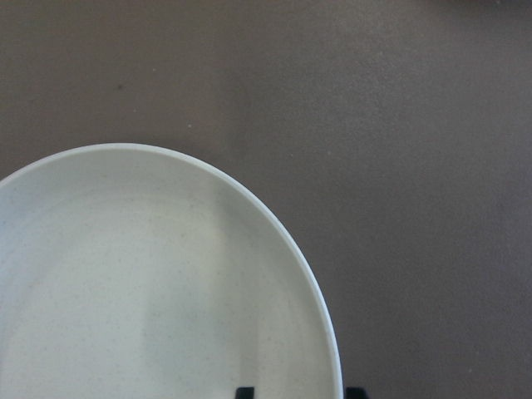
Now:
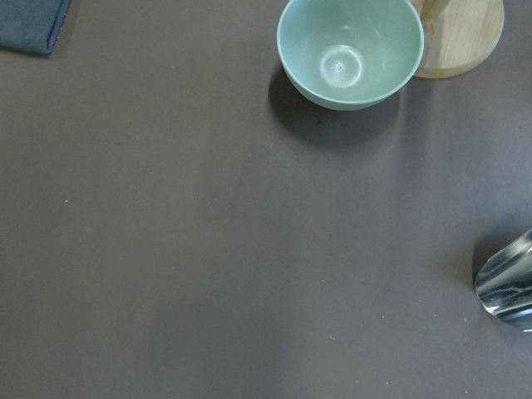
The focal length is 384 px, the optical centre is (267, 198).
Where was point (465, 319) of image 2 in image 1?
out of view
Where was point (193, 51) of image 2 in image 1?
out of view
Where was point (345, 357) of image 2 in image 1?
out of view
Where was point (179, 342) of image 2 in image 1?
out of view
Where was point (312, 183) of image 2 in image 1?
out of view
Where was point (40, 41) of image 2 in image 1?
out of view
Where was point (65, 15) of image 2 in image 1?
out of view
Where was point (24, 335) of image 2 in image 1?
out of view
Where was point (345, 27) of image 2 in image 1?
out of view
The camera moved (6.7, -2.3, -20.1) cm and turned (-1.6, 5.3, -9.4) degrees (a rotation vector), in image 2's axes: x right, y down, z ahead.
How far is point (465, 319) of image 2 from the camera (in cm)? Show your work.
Match in image 1: out of view, so can't triangulate
Depth ≈ 35.5 cm
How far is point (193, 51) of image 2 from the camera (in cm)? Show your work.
Match in image 1: out of view, so can't triangulate
Depth ≈ 41.7 cm
